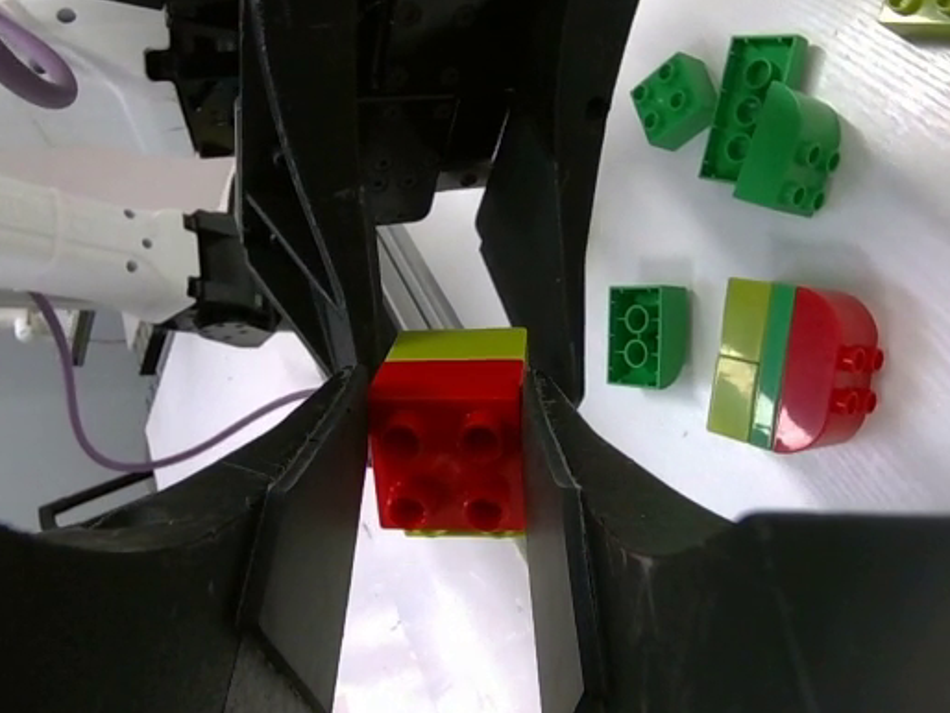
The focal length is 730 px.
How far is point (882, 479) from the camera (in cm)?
26.9
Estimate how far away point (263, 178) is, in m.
0.190
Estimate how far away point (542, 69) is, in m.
0.182
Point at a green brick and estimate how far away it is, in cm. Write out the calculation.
Location: (649, 337)
Edges: (647, 388), (650, 285)
Size in the image = sqrt((650 - 647)^2 + (388 - 285)^2) = 103 px
Real size ≈ 4.9 cm
Depth = focal length * real size / size in the image = 730 * 4.9 / 103 = 34.7 cm
